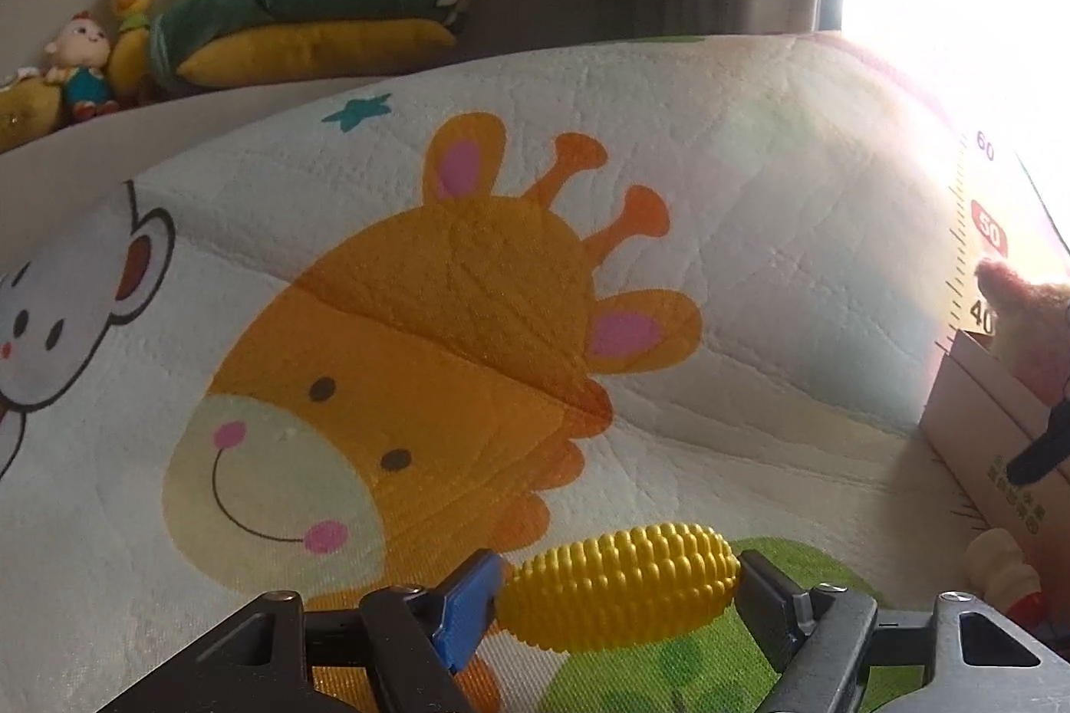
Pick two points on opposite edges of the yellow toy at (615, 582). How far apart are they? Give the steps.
Real size ≈ 2.7 cm
Edges: (606, 534), (629, 646)
Apparent size = √((629 − 606)² + (646 − 534)²) = 114 px
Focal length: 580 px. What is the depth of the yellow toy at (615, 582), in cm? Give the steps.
Distance from the camera = focal length × real size / apparent size = 580 × 2.7 / 114 = 13.7 cm
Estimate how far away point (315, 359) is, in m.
0.26
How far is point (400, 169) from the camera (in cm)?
26.8
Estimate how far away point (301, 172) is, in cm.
26.3
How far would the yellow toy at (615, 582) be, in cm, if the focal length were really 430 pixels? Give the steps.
Distance from the camera = focal length × real size / apparent size = 430 × 2.7 / 114 = 10.2 cm
